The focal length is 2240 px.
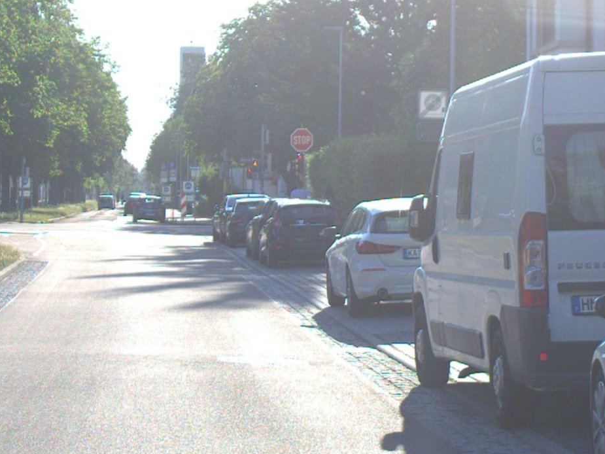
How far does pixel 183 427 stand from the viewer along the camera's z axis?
46.4 feet

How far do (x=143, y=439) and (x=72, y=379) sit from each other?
4637 mm

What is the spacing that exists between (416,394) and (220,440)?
415cm

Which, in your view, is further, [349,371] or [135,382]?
[349,371]

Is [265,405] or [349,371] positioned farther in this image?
[349,371]

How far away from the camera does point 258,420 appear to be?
15.0 m

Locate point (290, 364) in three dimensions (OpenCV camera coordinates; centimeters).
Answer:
(-11, 122, 2019)

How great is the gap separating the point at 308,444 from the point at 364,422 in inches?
61.0

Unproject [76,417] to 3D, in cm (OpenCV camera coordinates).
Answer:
(-150, 126, 1482)

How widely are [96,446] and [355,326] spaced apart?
45.6ft

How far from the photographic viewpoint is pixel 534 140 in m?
14.5

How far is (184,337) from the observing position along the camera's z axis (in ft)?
77.1

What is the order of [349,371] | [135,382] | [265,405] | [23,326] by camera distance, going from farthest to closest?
[23,326] → [349,371] → [135,382] → [265,405]

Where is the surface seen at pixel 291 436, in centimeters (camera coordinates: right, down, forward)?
(-7, 129, 1392)

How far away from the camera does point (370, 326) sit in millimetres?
26618

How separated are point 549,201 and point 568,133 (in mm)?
464

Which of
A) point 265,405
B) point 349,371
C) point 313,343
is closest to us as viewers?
point 265,405

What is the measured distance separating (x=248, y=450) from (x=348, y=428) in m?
1.68

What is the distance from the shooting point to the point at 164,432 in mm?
13977

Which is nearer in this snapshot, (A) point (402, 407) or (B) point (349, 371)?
(A) point (402, 407)

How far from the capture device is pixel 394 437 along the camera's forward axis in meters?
14.3

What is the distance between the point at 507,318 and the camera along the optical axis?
15462mm

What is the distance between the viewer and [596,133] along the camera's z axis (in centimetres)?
1439
